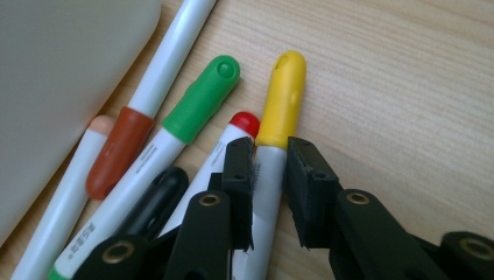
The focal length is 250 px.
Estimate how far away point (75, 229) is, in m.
0.130
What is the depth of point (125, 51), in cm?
12.7
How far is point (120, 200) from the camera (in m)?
0.115
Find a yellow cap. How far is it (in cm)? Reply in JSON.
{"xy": [286, 91], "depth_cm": 9.2}
